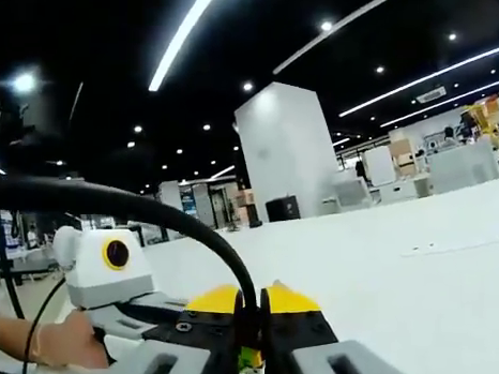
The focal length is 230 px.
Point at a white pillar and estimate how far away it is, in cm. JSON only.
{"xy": [288, 152], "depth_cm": 303.0}
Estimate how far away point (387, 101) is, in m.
4.639
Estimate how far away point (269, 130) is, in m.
3.248
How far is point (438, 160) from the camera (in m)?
1.025
